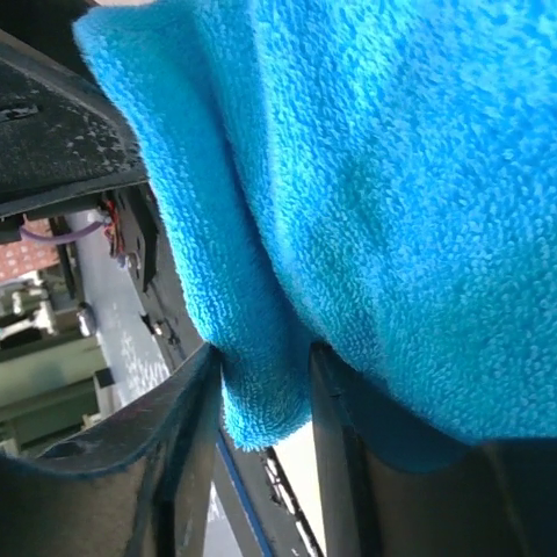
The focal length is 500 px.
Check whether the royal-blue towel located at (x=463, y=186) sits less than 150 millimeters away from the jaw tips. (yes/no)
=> Yes.
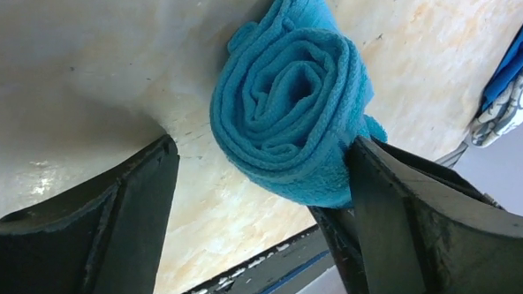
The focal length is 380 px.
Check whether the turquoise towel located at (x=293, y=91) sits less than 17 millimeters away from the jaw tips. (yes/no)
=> No.
